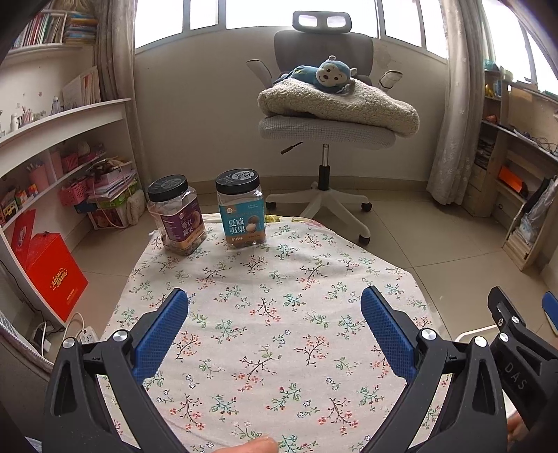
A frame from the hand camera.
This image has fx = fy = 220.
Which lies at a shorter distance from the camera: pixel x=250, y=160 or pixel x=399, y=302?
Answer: pixel x=399, y=302
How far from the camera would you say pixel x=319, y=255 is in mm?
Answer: about 460 millimeters
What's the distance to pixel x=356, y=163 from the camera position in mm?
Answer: about 1291 millimeters
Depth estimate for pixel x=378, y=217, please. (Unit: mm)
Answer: about 1082 millimeters
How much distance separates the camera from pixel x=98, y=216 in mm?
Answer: about 1027 millimeters
